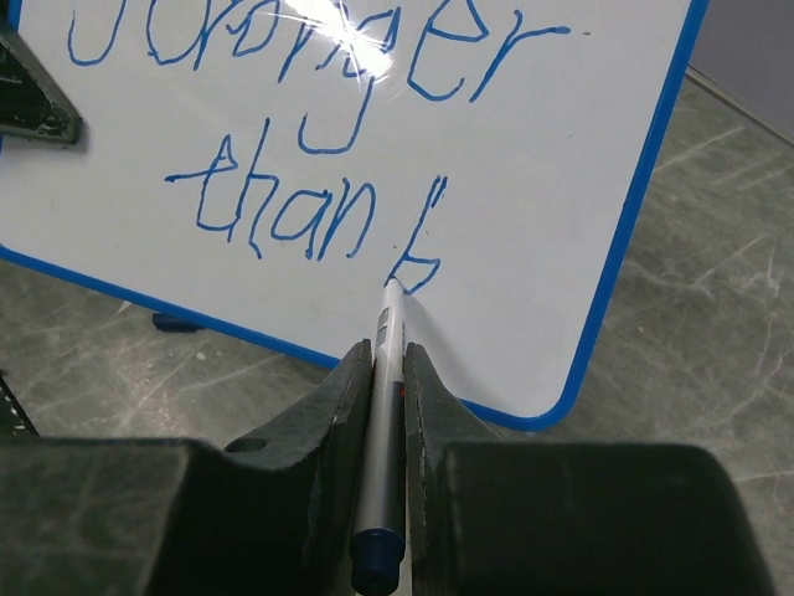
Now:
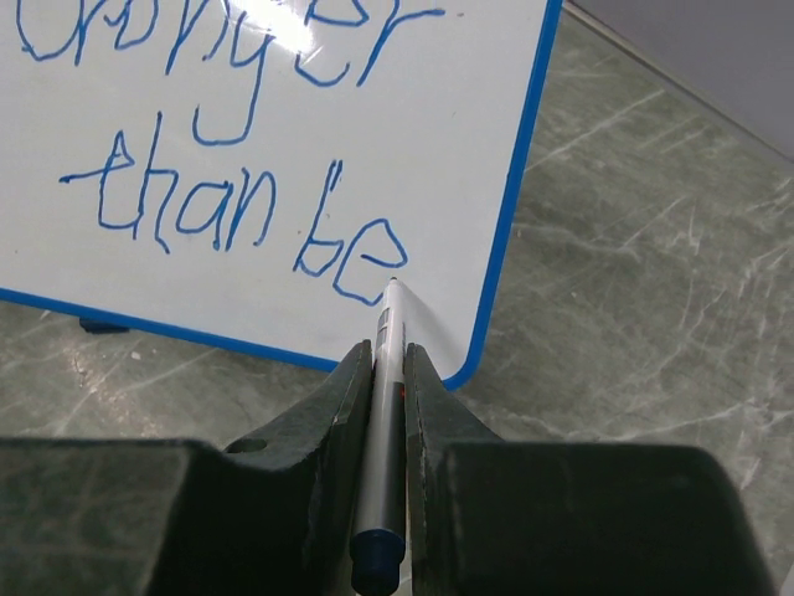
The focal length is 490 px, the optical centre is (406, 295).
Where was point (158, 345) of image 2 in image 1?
[222, 348]
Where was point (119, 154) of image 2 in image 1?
[224, 157]
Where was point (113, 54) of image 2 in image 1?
[230, 60]
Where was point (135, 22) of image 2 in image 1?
[255, 31]
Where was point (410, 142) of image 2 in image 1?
[510, 155]
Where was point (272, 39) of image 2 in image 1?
[387, 51]
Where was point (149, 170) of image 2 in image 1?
[251, 175]
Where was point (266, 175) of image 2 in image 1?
[366, 187]
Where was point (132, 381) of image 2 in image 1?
[195, 381]
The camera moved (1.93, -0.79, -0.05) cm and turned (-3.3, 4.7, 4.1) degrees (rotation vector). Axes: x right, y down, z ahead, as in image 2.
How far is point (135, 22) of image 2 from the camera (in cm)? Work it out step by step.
Same point in image 1: (255, 31)
Lens distortion: small
Without the rotation = (255, 31) rotated by (3.3, -4.7, -4.1) degrees = (183, -2)
Parallax in x = 183 - 135 = 48 px
Pixels from centre = 183 - 406 = -223 px
Depth = (focal length * move right - pixels from centre * move ahead) / parallax = (490 * 1.93 - (-223) * (-0.05)) / 48 = (945.7 - 11.15) / 48 = 934.55 / 48 = 19.5 cm
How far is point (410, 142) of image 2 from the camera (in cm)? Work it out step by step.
Same point in image 1: (510, 155)
Lens distortion: small
Without the rotation = (510, 155) rotated by (3.3, -4.7, -4.1) degrees = (459, 120)
Parallax in x = 459 - 410 = 49 px
Pixels from centre = 459 - 406 = 53 px
Depth = (focal length * move right - pixels from centre * move ahead) / parallax = (490 * 1.93 - 53 * (-0.05)) / 49 = (945.7 - (-2.65)) / 49 = 948.35 / 49 = 19.4 cm
